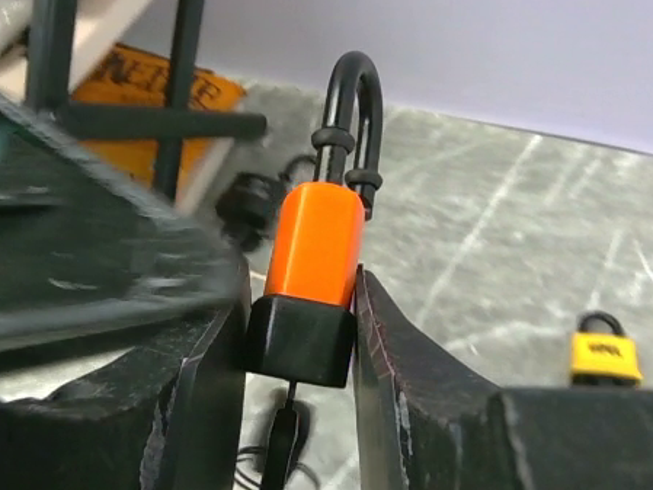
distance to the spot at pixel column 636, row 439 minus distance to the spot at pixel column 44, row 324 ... -6 cm.
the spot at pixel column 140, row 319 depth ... 10 cm.
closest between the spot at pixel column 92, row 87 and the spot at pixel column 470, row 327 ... The spot at pixel column 470, row 327.
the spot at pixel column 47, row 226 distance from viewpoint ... 10 cm.
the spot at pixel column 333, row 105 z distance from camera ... 14 cm.
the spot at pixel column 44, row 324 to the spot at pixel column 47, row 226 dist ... 2 cm.
